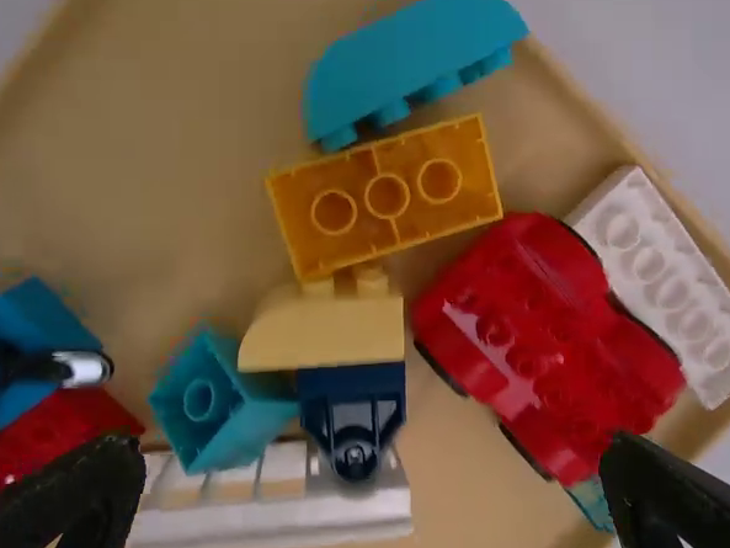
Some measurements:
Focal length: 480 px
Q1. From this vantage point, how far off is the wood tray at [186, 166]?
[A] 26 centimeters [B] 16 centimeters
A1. B

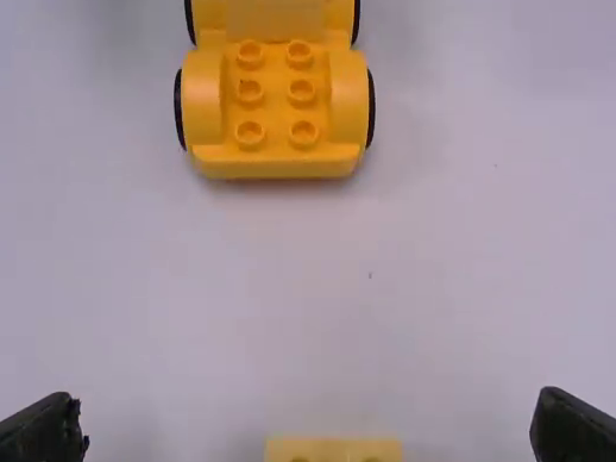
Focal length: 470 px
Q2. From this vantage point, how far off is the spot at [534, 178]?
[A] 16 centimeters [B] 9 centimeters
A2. A

